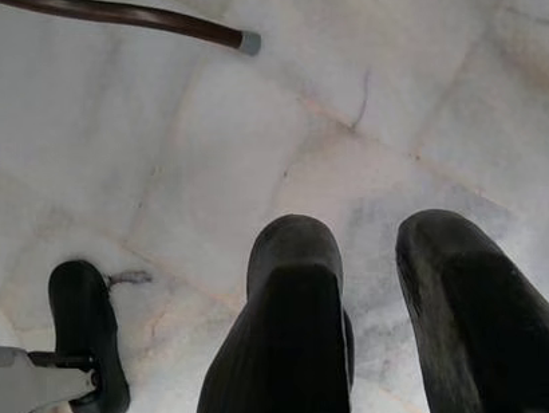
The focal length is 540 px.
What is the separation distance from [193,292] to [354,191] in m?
0.225

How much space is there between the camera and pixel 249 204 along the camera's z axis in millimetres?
645

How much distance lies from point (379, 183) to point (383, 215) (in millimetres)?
37

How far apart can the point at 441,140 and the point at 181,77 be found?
12.49 inches

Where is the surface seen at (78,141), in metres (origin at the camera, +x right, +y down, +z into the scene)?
(-0.241, -0.080, 0.676)

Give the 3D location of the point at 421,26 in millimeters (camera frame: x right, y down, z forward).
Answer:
(172, -211, 631)

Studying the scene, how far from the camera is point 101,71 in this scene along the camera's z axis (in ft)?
2.214

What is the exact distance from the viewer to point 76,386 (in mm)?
561

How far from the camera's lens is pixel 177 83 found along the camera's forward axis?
26.09 inches

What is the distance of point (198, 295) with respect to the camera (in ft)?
2.134

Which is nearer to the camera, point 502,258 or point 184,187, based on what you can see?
point 502,258

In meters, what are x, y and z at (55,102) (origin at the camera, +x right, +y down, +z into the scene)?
(-0.271, -0.128, 0.682)

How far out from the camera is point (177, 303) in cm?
65.3

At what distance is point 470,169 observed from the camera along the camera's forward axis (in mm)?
612

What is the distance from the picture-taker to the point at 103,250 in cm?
66.7

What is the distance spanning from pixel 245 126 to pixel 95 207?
0.208m

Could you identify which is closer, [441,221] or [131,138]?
[441,221]

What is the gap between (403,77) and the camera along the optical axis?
631 mm

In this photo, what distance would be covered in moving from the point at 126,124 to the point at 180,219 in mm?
134

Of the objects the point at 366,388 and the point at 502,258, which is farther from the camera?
the point at 366,388

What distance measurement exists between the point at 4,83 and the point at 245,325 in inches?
28.42
